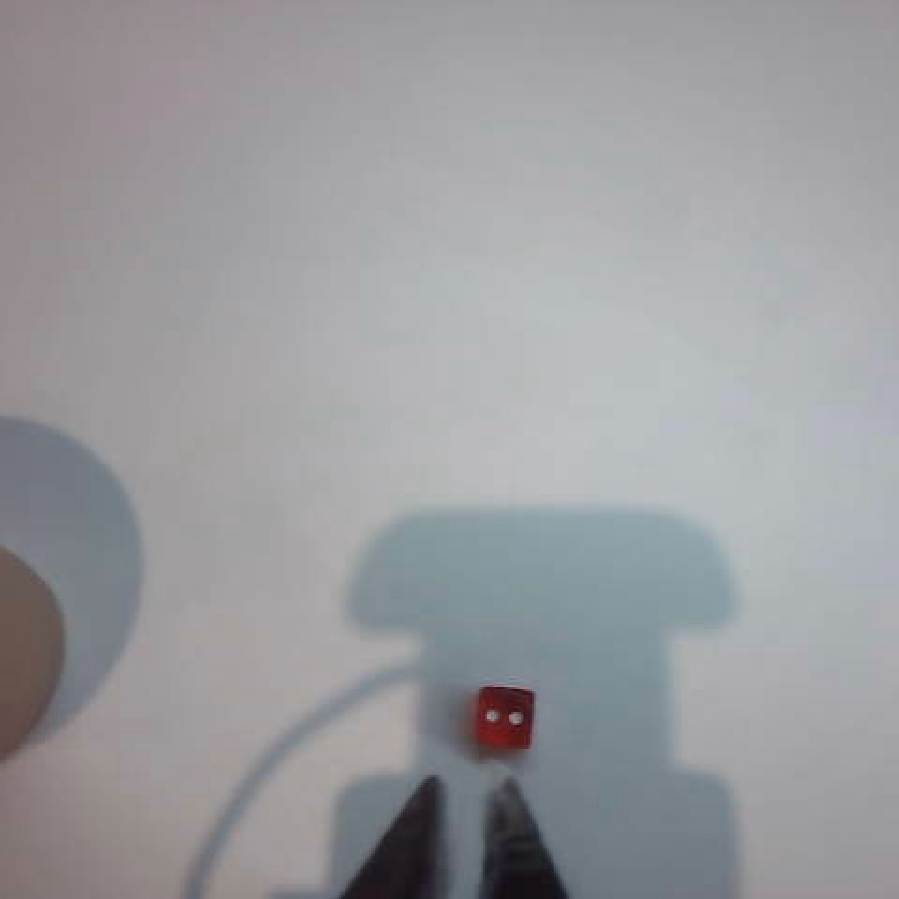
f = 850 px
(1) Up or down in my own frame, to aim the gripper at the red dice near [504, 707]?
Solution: Down.
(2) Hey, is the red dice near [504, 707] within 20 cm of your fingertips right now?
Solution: Yes.
